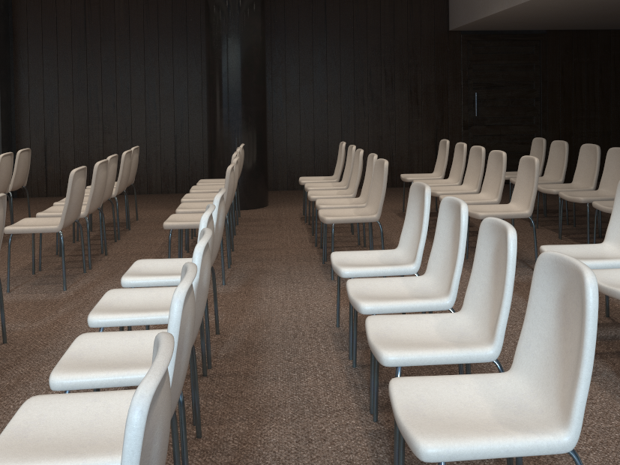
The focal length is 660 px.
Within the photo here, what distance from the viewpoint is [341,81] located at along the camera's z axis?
32.8ft

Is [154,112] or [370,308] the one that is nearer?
[370,308]

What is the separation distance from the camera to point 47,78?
31.6 feet

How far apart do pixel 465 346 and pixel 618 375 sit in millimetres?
1349

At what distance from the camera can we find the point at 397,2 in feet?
32.2

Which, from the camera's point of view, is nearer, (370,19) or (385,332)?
(385,332)

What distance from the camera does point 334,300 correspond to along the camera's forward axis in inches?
185

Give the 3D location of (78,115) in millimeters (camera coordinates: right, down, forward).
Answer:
(-3498, -1745, 9787)

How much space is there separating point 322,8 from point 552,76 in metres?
3.84

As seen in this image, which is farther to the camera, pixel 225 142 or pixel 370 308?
pixel 225 142

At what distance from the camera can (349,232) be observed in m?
6.96

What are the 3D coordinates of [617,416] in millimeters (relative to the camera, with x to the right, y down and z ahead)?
(1324, 778, 3003)

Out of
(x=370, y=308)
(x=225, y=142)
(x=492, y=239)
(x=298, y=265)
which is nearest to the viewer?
(x=492, y=239)

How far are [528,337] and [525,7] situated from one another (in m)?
6.33

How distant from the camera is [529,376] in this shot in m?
2.19

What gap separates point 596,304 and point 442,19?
891cm

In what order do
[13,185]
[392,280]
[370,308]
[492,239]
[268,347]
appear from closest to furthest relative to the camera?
[492,239] → [370,308] → [392,280] → [268,347] → [13,185]

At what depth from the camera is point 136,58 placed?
31.8 feet

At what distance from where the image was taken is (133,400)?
1.19 m

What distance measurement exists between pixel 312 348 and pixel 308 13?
7.13 metres

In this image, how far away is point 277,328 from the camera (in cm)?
417

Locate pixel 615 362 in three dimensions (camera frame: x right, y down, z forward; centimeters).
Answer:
(159, 66, 356)

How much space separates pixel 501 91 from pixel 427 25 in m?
1.60
